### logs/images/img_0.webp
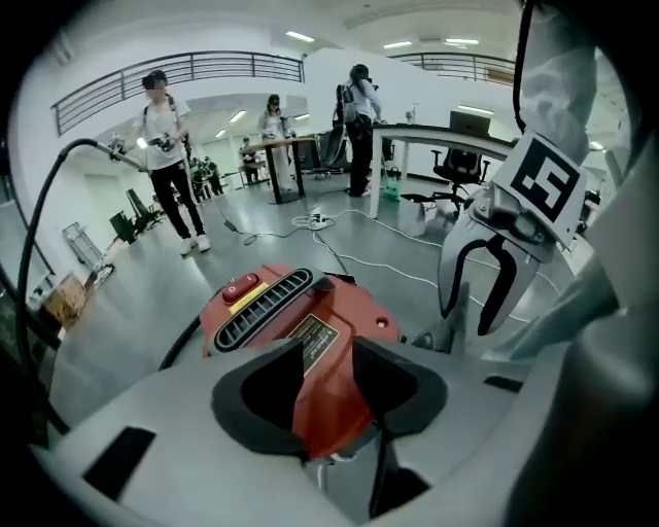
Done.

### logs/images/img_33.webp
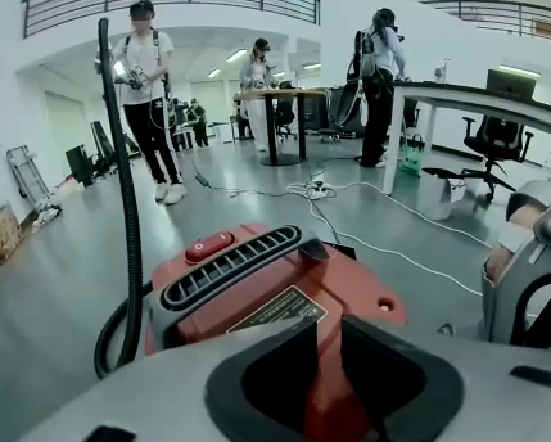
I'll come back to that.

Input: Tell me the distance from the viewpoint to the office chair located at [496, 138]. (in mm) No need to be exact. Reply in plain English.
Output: Its depth is about 1018 millimeters.
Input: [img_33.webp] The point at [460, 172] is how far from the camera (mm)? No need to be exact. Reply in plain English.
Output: Estimated at 1593 millimeters.
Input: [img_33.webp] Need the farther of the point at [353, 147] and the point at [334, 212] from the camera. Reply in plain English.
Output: The point at [353, 147] is deeper.
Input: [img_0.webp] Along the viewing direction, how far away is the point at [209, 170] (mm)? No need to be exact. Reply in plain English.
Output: I'd say 4253 millimeters.
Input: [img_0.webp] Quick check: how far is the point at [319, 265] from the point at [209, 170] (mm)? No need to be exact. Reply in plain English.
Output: That's roughly 6345 millimeters.
